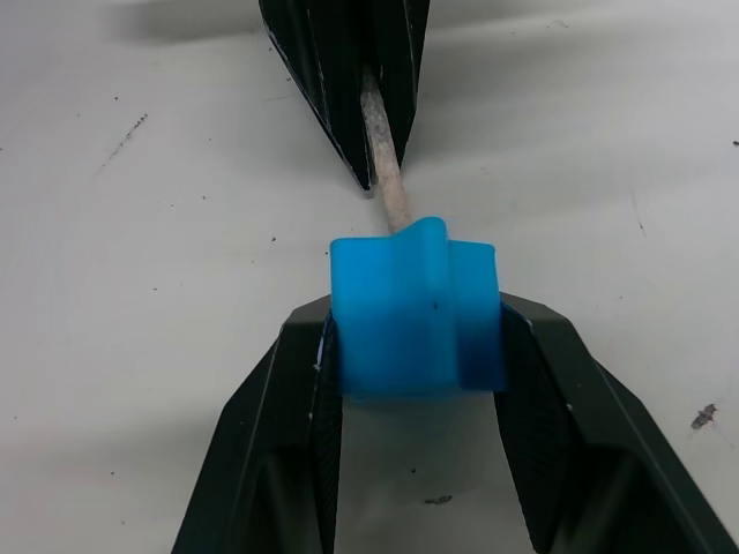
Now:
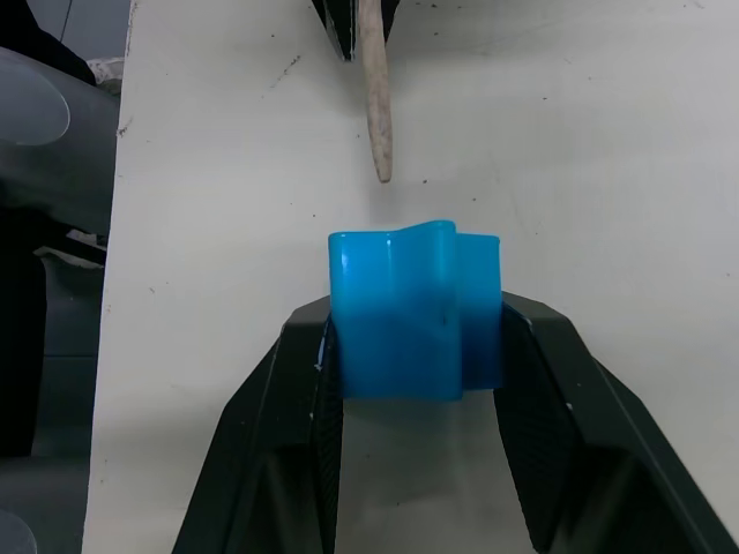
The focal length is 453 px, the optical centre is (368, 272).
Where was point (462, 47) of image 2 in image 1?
hidden
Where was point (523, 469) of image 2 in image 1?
on the gripper
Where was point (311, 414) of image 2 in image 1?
on the gripper
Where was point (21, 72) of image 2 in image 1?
out of view
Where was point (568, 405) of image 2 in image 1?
on the gripper
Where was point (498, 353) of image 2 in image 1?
on the gripper
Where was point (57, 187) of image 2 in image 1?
out of view
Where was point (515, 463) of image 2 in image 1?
on the gripper
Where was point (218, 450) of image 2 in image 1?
on the gripper
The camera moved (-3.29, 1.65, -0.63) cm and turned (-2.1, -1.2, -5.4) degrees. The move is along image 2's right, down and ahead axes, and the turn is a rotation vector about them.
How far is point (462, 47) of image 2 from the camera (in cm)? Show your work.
In image 1: hidden, so can't triangulate
Estimated depth ~ 12.8 cm
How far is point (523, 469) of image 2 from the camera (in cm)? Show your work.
In image 1: it moves with the camera, so can't triangulate
Estimated depth ~ 7.6 cm
